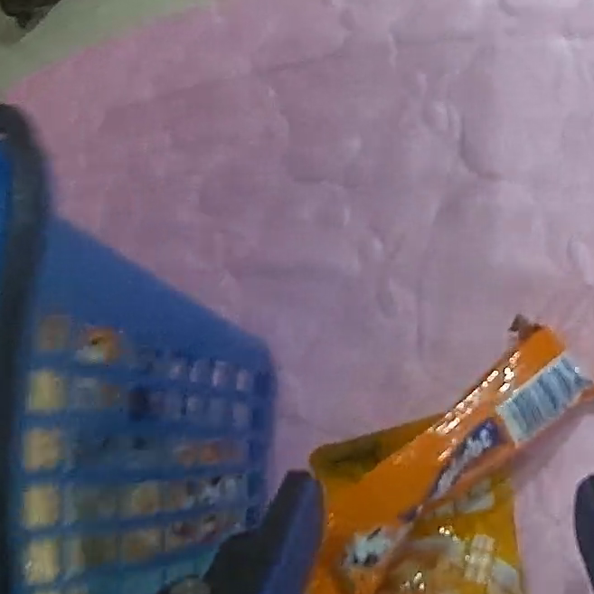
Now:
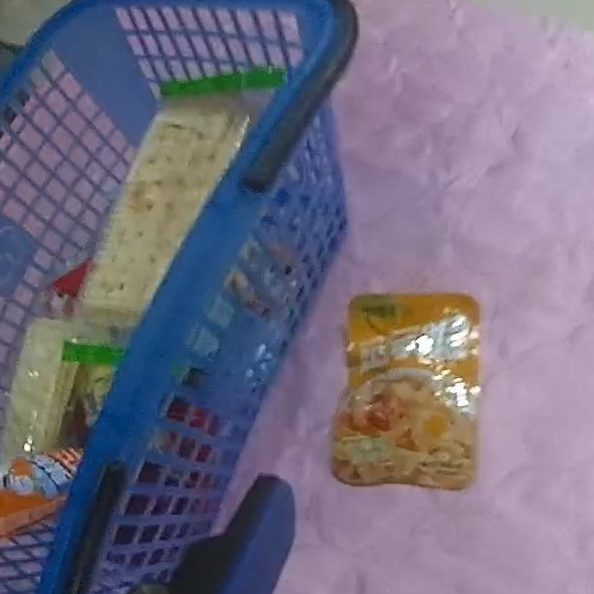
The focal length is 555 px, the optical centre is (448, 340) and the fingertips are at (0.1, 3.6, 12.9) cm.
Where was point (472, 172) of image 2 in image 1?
[417, 226]
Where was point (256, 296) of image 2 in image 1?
[182, 535]
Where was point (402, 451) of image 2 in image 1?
out of view
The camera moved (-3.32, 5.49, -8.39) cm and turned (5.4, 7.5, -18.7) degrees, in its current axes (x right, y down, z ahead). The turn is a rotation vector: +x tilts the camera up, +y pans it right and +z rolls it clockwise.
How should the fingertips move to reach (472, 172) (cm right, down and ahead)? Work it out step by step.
Same point in image 1: (417, 226)
Lens distortion: small
Corrected for the turn = (417, 226) rotated by (-5.4, -7.5, 18.7) degrees = (375, 262)
Disparity in x = 375 - 472 = -97 px
Pixels from centre = 375 - 448 = -73 px
Depth = (focal length · move right - pixels from centre · move ahead) / disparity = (555 · (-3.32) - (-73) · (-8.39)) / (-97) = (-1842.6 - 612.47) / (-97) = -2455.07 / (-97) = 25.3 cm
Right of the camera ≈ 1.1 cm
Down from the camera ≈ -7.9 cm
Offset = (right, down, depth) - fingertips = (1.1, -7.9, 25.3) - (0.1, 3.6, 12.9) = (1.0, -11.5, 12.4) cm
Would the fingertips close on that exact spot? no
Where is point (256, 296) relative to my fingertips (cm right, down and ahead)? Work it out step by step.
Same point in image 1: (182, 535)
Lens distortion: too large to triangulate
Estimated depth ≈ 18.5 cm
Right of the camera ≈ -6.7 cm
Down from the camera ≈ -1.6 cm
Offset = (right, down, depth) - fingertips = (-6.7, -1.6, 18.5) - (0.1, 3.6, 12.9) = (-6.8, -5.2, 5.6) cm
Would the fingertips close on that exact spot? no
